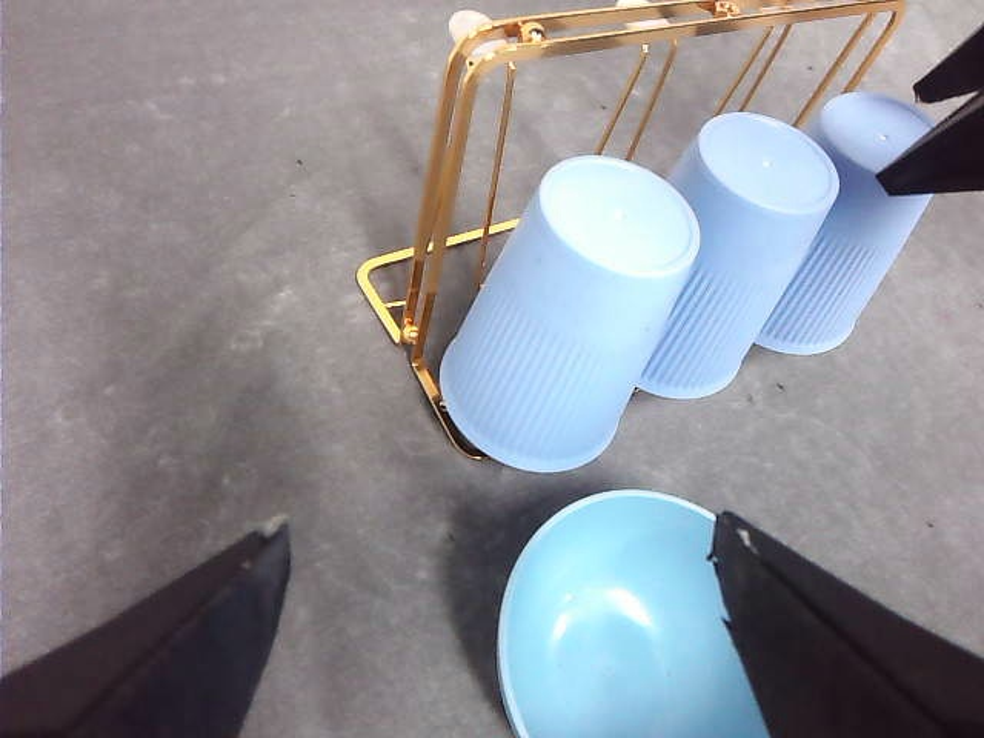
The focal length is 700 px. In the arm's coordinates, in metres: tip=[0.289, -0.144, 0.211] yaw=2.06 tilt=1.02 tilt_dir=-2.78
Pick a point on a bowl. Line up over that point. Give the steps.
Bowl: pixel (624, 614)
Spot straight below the gripper: below the picture
Offset right in the picture ≈ 0.086 m
Offset up in the picture ≈ 0.048 m
Picture right, in the arm's axes = (cos(yaw), sin(yaw)) = (cos(2.06), sin(2.06)) = (-0.470, 0.883)
Picture up, in the arm's axes = (-sin(yaw), cos(yaw)) = (-0.883, -0.470)
Move = offset right × picture right + offset up × picture up = 0.086 × (-0.470, 0.883) + 0.048 × (-0.883, -0.470) = (-0.083, 0.053) m
Goal = tip + move = (0.289, -0.144) + (-0.083, 0.053) = (0.206, -0.091) m
Distance to move = √((-0.083)² + 0.053²) = 0.098 m
Already lined up (within 0.02 m)? 0.098 ≥ 0.02, so no
